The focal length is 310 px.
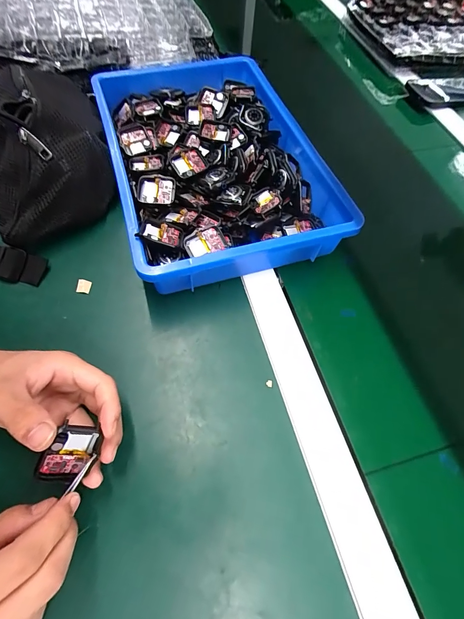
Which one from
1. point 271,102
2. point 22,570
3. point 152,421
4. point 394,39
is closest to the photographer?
point 22,570

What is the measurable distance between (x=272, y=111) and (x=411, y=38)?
0.49 metres

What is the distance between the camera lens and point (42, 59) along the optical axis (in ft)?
1.49

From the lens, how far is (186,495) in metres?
0.27

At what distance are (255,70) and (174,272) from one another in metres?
0.40

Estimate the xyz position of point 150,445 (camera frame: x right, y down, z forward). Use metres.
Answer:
(-0.075, 0.124, 0.286)

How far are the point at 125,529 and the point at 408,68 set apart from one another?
91.6 cm

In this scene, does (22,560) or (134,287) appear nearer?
(22,560)

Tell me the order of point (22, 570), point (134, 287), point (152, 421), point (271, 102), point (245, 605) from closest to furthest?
point (22, 570), point (245, 605), point (152, 421), point (134, 287), point (271, 102)

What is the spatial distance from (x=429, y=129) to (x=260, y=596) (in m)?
0.80

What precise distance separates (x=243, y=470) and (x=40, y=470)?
0.527 feet

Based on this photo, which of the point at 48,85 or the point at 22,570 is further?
the point at 48,85

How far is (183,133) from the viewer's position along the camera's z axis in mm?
427

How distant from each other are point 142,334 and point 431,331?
4.496 ft

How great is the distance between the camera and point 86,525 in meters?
0.25

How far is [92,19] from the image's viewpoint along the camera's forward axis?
0.44 m

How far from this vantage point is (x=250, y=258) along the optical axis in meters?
0.34

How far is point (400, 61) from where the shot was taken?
2.145 feet

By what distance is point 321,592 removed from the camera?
0.24 m

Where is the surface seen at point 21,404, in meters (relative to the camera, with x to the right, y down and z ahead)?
(-0.147, 0.066, 0.219)

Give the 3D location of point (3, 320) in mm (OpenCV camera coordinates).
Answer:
(-246, 12, 338)

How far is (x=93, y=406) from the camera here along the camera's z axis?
274mm

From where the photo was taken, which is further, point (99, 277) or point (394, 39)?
point (394, 39)
